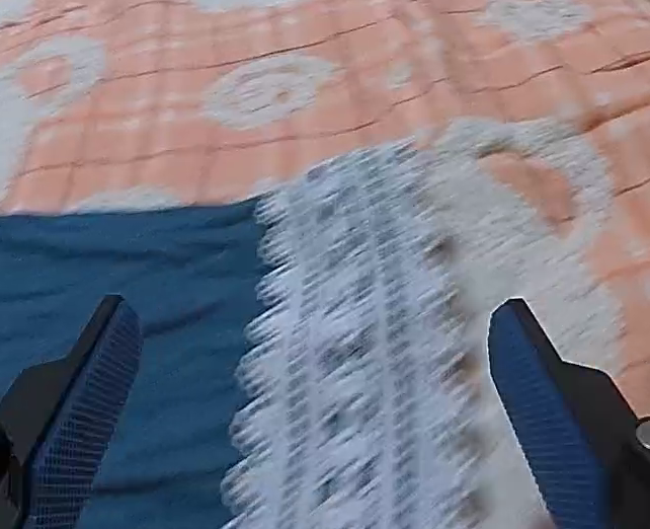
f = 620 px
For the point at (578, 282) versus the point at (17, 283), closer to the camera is the point at (578, 282).
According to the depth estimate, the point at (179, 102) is 32.8 cm from the camera.
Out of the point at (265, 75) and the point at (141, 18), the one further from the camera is the point at (141, 18).
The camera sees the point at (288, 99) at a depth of 31.2 cm.
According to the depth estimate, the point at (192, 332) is 20.9 cm from the camera.
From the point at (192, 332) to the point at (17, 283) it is 9.1 cm.
